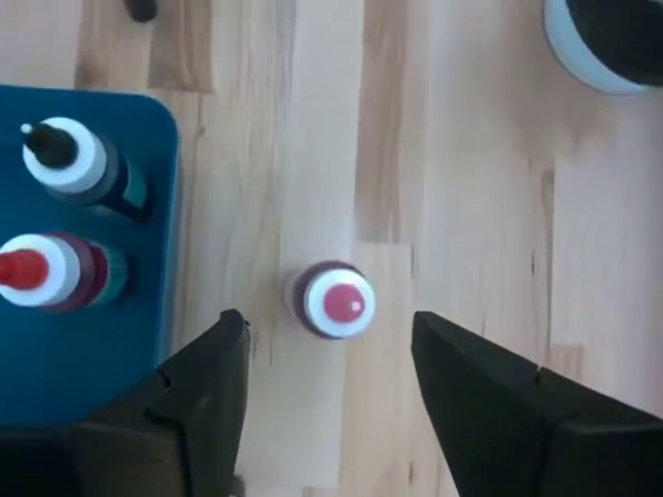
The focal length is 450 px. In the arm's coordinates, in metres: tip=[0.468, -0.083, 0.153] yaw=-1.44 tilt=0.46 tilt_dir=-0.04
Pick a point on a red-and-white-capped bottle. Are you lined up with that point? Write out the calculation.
Red-and-white-capped bottle: at (332, 300)
Spot straight below the gripper: (300, 313)
Gap right in the image ≈ 0.012 m
Gap up in the image ≈ 0.006 m
Image right, in the arm's axes = (cos(yaw), sin(yaw)) = (cos(-1.44), sin(-1.44)) = (0.130, -0.991)
Image up, in the arm's axes = (-sin(yaw), cos(yaw)) = (0.991, 0.130)
Move = gap right * image right + gap up * image up = 0.012 * (0.130, -0.991) + 0.006 * (0.991, 0.130) = (0.008, -0.011) m
Target = tip + move = (0.468, -0.083) + (0.008, -0.011) = (0.476, -0.094) m
Distance to move = sqrt(0.008^2 + (-0.011)^2) = 0.014 m
Lined up (within 0.02 m)? 0.014 < 0.02, so yes
